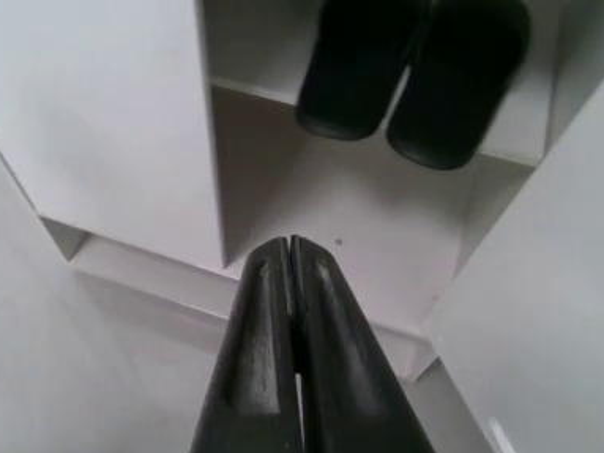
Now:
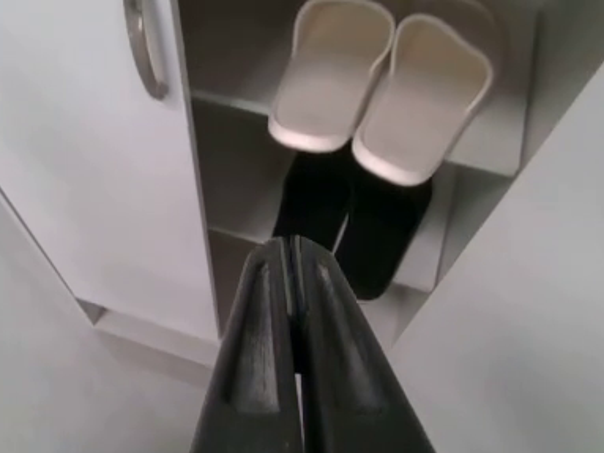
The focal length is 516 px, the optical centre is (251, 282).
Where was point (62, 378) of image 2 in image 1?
[26, 328]
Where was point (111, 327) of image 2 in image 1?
[91, 265]
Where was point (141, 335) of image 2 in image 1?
[125, 277]
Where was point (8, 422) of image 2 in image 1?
out of view
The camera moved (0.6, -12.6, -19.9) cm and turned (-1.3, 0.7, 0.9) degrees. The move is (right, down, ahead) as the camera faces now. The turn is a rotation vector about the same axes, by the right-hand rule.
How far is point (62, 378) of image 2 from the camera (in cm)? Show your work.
Match in image 1: (26, 328)
Lens distortion: small
Corrected for the turn = (26, 328) rotated by (1.3, -0.7, -0.9) degrees = (20, 320)
Parallax in y = 320 - 378 = -58 px
Pixels from centre = 320 - 282 = 38 px
Depth = (focal length * move down - pixels from centre * move ahead) / parallax = (516 * (-12.6) - 38 * (-19.9)) / (-58) = (-6501.6 - (-756.2)) / (-58) = -5745.4 / (-58) = 99.1 cm
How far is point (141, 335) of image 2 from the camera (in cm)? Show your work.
Match in image 1: (125, 277)
Lens distortion: small
Corrected for the turn = (125, 277) rotated by (1.3, -0.7, -0.9) degrees = (118, 267)
Parallax in y = 267 - 335 = -68 px
Pixels from centre = 267 - 282 = -15 px
Depth = (focal length * move down - pixels from centre * move ahead) / parallax = (516 * (-12.6) - (-15) * (-19.9)) / (-68) = (-6501.6 - 298.5) / (-68) = -6800.1 / (-68) = 100.0 cm
